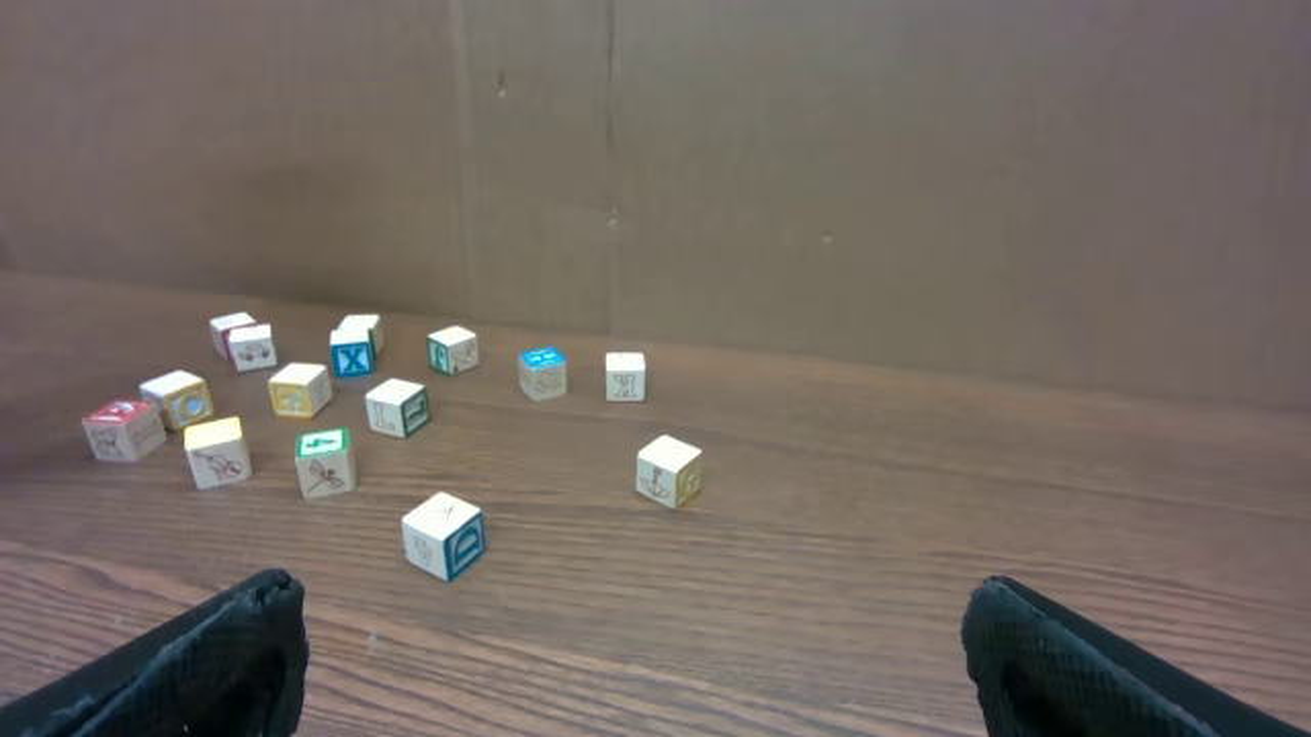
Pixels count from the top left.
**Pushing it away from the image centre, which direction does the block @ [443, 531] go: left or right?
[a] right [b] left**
b

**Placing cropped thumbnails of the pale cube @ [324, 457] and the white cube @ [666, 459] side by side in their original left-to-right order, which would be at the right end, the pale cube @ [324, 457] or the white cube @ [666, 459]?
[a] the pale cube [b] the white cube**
b

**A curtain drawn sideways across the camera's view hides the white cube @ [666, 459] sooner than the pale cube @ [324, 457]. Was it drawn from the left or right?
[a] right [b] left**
a

